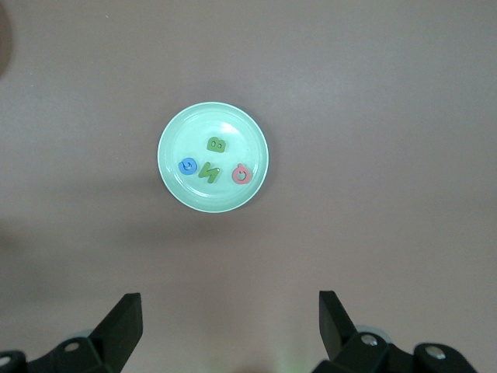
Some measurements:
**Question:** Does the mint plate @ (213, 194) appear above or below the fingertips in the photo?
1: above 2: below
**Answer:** 1

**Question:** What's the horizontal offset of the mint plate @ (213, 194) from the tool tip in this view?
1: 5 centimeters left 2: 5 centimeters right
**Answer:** 1

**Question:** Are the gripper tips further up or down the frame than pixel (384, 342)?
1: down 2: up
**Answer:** 2

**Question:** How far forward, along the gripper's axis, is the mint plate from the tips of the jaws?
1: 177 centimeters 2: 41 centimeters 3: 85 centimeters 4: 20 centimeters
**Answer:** 2

